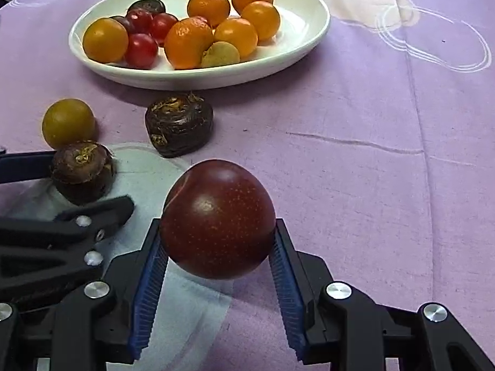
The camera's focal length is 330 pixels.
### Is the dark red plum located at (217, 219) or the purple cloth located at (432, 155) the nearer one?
The dark red plum.

